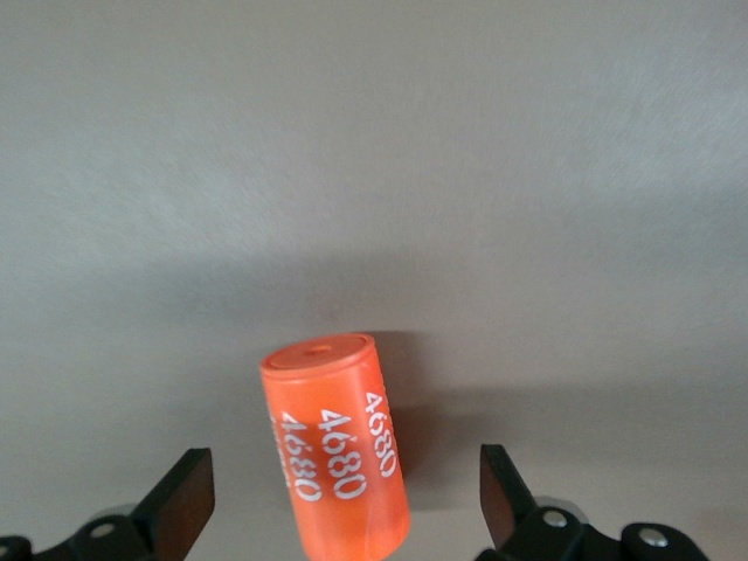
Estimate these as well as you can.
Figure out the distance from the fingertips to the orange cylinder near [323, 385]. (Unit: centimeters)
2.8 cm
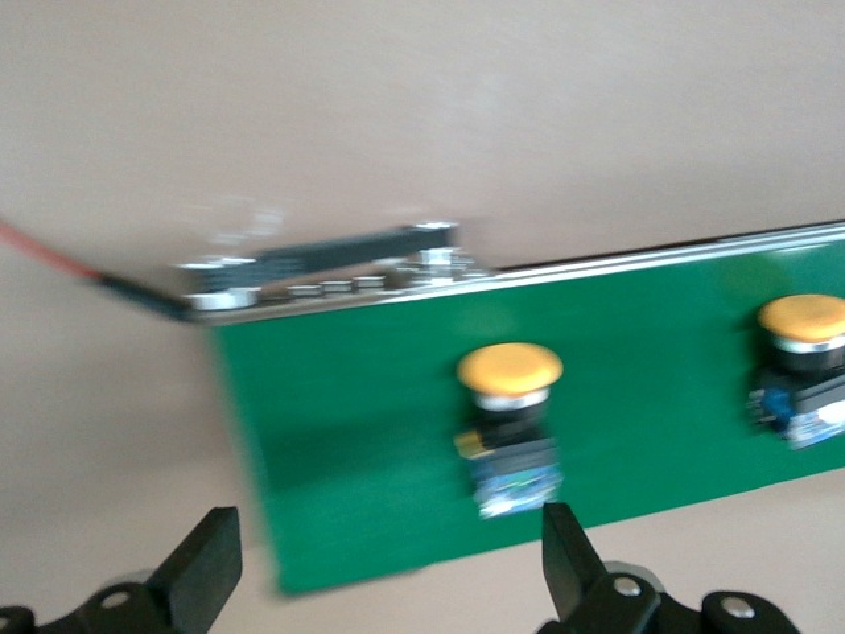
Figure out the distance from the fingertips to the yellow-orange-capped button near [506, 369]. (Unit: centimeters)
9.7 cm
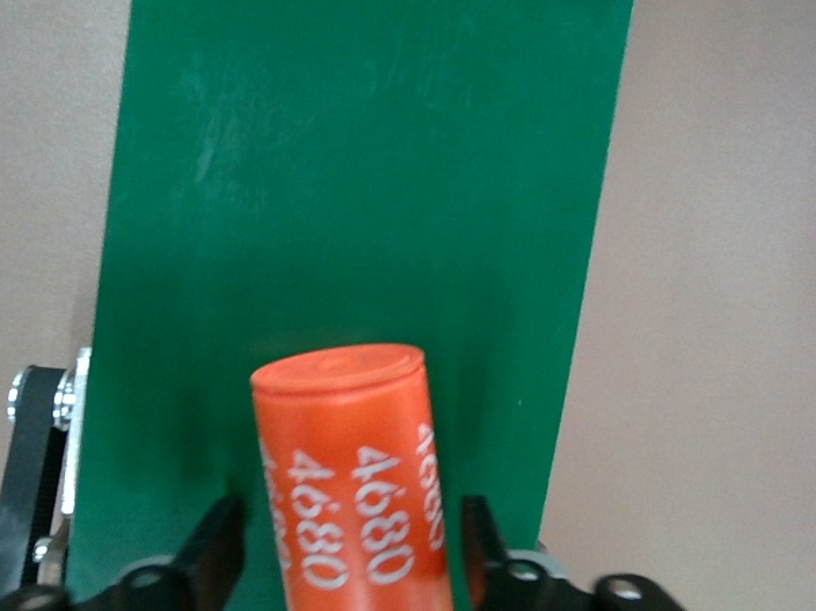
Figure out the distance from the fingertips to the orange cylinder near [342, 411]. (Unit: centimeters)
6.2 cm
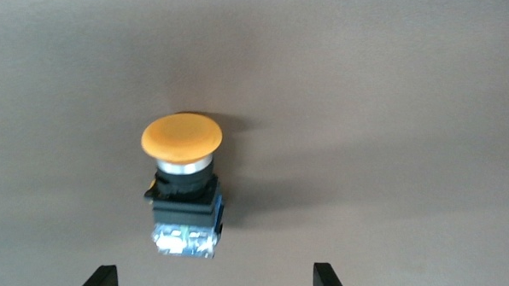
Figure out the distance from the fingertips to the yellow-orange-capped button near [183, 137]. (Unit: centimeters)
6.8 cm
